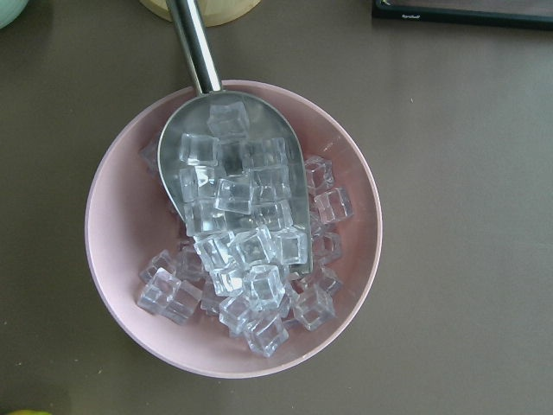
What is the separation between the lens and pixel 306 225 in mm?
275

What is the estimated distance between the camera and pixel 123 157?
28.1 cm

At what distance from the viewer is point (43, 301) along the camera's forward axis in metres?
0.365

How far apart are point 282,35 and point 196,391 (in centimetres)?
33.5

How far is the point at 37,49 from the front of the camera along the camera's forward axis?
36.9 centimetres

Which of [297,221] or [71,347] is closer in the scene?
[297,221]

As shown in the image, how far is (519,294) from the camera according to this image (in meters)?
0.362

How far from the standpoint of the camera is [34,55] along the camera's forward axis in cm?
36.8

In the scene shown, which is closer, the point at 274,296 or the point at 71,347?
the point at 274,296

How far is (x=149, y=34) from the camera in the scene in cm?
36.8

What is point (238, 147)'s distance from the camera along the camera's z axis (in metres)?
0.279

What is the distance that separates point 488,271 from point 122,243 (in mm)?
316

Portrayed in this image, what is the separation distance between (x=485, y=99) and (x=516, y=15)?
0.076 meters

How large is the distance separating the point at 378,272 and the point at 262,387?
14.8 centimetres

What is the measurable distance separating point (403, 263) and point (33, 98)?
1.219 ft

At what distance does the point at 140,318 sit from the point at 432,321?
0.252 metres

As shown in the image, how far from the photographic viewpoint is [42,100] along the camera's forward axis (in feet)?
1.206

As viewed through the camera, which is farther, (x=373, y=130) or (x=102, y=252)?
(x=373, y=130)

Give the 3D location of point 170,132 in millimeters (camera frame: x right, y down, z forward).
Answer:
(-70, -48, 263)

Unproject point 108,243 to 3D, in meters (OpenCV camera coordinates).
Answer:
(-0.121, 0.026, 0.285)

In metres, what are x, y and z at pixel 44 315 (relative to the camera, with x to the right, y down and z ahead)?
(-0.213, 0.100, 0.365)
